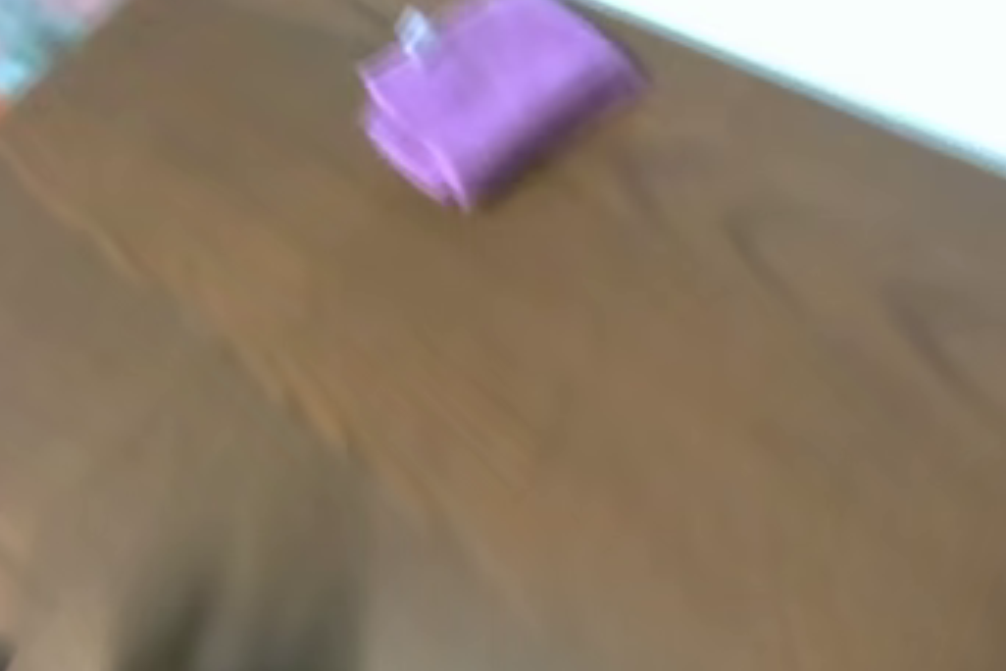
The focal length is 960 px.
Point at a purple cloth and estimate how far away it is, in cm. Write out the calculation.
Location: (513, 75)
Opposite edges: (387, 156), (583, 20)
Size in pixels = sqrt((583 - 387)^2 + (156 - 20)^2) = 239 px
Physical size ≈ 15.5 cm
Depth = focal length * physical size / size in pixels = 960 * 15.5 / 239 = 62.3 cm
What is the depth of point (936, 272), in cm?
51.7
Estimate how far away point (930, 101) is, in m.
0.56
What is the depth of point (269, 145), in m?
0.70
